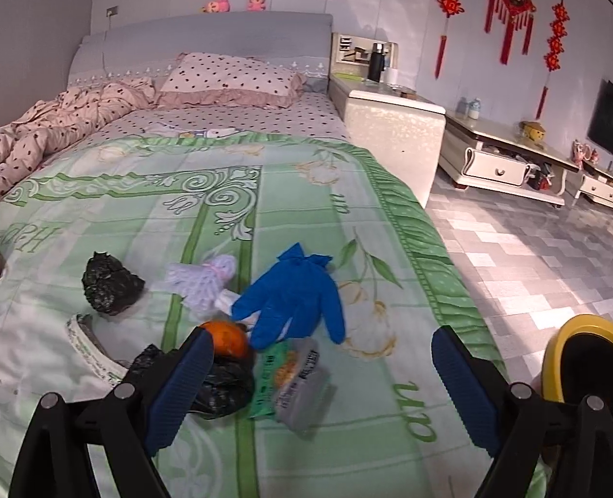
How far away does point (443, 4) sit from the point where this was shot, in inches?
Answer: About 61.3 in.
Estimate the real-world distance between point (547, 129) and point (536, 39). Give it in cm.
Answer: About 98.4 cm.
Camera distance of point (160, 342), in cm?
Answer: About 28.5 cm.
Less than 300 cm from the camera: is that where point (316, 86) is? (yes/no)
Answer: Yes.
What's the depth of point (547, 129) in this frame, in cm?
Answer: About 215.6 cm.
